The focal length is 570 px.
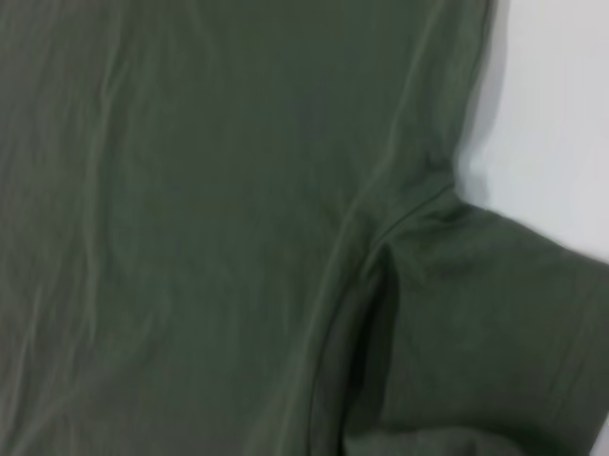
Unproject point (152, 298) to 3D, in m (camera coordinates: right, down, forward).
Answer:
(-0.087, 0.038, 0.321)

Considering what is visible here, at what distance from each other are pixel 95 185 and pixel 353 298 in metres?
0.20

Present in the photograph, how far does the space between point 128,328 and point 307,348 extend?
115 millimetres

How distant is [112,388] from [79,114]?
0.20 metres

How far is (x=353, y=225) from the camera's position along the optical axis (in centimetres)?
27.7

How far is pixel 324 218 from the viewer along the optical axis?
28.5 cm

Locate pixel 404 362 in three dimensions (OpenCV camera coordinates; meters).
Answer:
(0.042, 0.059, 0.255)

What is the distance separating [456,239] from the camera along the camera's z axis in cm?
25.6

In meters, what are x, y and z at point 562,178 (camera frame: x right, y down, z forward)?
(0.105, -0.022, 0.241)

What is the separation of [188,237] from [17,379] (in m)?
0.14

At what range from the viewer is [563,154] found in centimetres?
24.3

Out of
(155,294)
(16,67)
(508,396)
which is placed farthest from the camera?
(16,67)

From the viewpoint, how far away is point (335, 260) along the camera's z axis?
0.906 ft

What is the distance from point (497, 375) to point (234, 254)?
0.14 metres

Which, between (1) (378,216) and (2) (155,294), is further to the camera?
(2) (155,294)

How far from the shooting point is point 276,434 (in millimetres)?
260

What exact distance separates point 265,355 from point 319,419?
44 mm

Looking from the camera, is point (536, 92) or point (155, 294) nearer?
point (536, 92)

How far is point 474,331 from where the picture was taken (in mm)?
246

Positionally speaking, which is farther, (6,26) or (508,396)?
(6,26)

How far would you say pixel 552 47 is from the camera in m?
0.26

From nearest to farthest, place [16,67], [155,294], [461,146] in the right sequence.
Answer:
1. [461,146]
2. [155,294]
3. [16,67]

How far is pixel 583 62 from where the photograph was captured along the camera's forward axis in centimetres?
24.9
